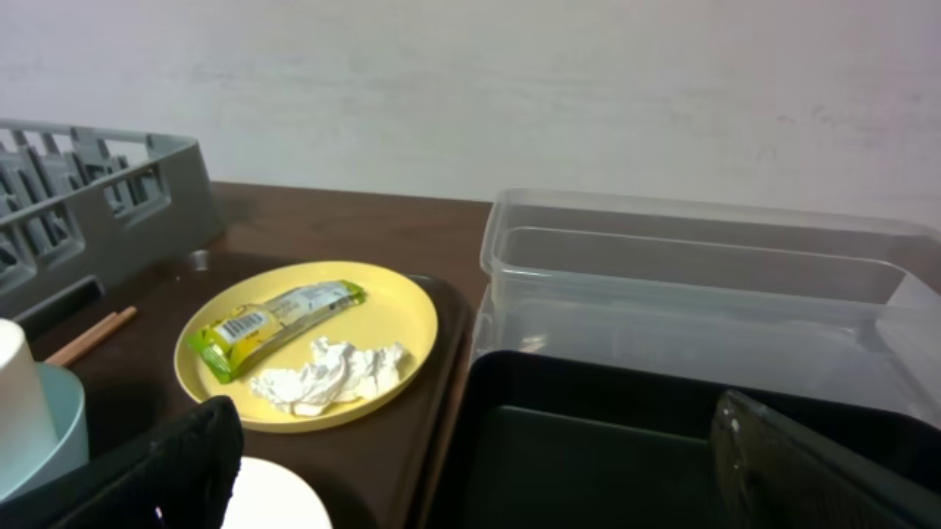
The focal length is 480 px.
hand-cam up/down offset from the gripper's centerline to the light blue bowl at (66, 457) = 12 centimeters down.
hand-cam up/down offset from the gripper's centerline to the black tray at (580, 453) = 16 centimeters down.
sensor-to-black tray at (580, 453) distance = 29 centimeters.
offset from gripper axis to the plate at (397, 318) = 6 centimeters left / 13 centimeters down.
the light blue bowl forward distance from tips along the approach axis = 10 centimeters.
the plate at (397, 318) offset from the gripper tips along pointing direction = 26 centimeters.
